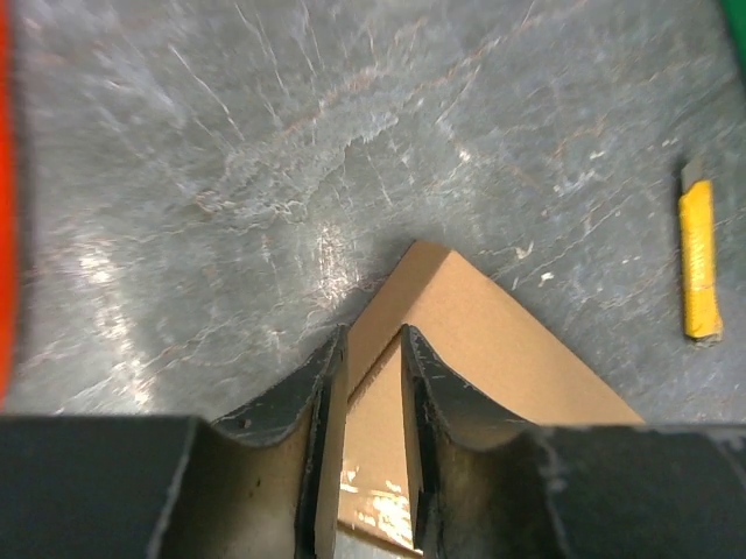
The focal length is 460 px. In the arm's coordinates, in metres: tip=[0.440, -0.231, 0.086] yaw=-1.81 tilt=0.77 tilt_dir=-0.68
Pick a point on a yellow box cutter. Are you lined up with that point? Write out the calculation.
Yellow box cutter: pixel (703, 323)
Going straight down, the gripper lands at: (314, 295)
Offset right in the image ≈ 0.278 m
Offset up in the image ≈ -0.042 m
Image right, in the arm's axes = (cos(yaw), sin(yaw)) = (cos(-1.81), sin(-1.81)) = (-0.237, -0.972)
Image up, in the arm's axes = (-sin(yaw), cos(yaw)) = (0.972, -0.237)
Move = offset right · image right + offset up · image up = 0.278 · (-0.237, -0.972) + (-0.042) · (0.972, -0.237) = (-0.107, -0.260) m
Target = tip + move = (0.440, -0.231) + (-0.107, -0.260) = (0.333, -0.491) m
Distance to move = √((-0.107)² + (-0.260)²) = 0.281 m
Lined up (within 0.02 m)? 0.281 ≥ 0.02, so no
